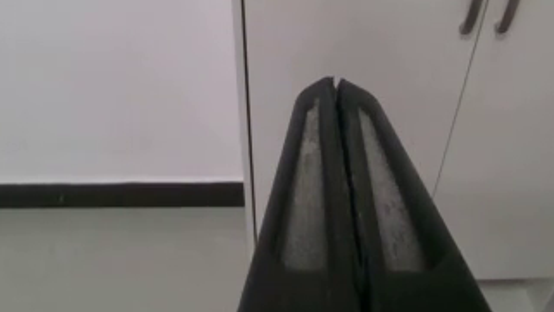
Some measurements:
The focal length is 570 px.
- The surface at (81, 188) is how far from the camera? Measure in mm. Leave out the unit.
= 1231
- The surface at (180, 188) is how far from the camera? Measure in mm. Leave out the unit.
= 1237
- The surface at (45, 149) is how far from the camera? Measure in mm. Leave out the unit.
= 1154
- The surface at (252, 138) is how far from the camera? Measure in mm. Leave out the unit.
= 698
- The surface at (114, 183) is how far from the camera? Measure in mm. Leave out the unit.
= 1223
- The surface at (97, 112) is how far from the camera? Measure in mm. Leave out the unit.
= 1084
